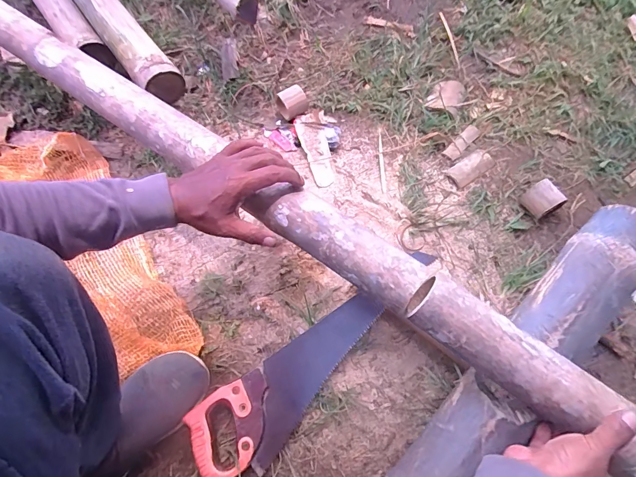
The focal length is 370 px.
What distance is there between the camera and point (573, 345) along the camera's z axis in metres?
0.455

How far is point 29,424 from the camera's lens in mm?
292

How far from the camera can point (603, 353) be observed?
61.8cm

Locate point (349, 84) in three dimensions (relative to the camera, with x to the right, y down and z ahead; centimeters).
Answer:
(7.3, -35.9, 85.9)

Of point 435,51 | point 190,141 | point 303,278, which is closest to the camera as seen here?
point 190,141

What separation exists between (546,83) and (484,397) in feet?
2.437

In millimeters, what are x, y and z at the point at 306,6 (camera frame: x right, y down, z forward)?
(-29, -587, 931)

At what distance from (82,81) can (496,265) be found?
753mm

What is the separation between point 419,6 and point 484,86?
277 millimetres

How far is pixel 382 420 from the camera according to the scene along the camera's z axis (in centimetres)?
55.7

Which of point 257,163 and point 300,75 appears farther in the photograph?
point 300,75

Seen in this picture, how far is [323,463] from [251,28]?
0.921 meters

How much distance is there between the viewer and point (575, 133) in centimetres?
79.0

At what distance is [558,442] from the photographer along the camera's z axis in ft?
1.176

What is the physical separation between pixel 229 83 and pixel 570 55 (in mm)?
793

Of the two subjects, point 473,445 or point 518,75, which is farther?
point 518,75

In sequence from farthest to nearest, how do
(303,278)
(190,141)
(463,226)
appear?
(463,226), (303,278), (190,141)

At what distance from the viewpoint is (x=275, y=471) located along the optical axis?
52.9 cm

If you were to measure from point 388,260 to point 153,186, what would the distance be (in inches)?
11.14

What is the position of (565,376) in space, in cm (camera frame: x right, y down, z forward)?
(26.8, 14.9, 39.8)

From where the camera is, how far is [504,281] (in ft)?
2.153

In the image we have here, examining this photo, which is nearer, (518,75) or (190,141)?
(190,141)

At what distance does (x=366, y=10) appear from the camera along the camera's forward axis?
936 millimetres
